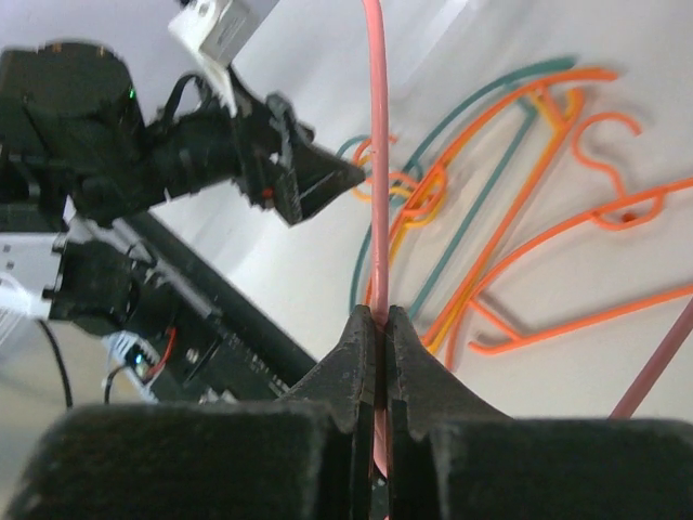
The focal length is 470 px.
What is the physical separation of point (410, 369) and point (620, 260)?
14.47 inches

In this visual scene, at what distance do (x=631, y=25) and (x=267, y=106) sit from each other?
15.54 inches

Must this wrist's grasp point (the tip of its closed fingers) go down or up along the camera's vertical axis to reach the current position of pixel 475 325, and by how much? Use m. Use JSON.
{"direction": "down", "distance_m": 0.043}

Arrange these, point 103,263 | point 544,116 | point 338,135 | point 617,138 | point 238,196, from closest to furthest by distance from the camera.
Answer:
point 617,138, point 544,116, point 103,263, point 338,135, point 238,196

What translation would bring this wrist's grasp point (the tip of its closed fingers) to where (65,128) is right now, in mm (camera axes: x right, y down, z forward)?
(-166, -90, 121)

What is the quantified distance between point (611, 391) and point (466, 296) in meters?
0.144

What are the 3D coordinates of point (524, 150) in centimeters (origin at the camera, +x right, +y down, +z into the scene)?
(18.1, -11.2, 45.9)

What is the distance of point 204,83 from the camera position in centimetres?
35.2

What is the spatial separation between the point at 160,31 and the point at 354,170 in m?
0.530

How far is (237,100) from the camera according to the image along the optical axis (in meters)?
0.329

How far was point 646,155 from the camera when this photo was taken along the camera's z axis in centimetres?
40.2

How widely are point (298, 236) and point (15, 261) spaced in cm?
27.1

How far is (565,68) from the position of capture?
1.542 ft

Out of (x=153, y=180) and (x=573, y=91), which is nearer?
(x=153, y=180)

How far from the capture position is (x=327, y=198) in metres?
0.391

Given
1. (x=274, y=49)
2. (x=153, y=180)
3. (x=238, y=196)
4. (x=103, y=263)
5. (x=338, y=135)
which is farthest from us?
(x=274, y=49)

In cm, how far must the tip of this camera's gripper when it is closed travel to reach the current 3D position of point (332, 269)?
37.1

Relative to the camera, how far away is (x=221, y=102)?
0.335m

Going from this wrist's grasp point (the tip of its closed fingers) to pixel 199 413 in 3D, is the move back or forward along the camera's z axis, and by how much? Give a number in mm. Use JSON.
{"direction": "back", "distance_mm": 114}

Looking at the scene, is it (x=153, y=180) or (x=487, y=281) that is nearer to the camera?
(x=153, y=180)

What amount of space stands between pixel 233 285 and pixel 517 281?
1.106 feet

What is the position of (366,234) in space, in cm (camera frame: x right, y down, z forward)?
(2.2, -2.7, 50.5)

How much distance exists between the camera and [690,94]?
0.402 metres

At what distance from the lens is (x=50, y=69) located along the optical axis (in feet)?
0.884

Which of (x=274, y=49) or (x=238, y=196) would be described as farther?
(x=274, y=49)

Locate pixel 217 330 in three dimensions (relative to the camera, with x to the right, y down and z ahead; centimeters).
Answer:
(-15.0, 8.3, 56.0)

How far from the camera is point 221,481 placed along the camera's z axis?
31mm
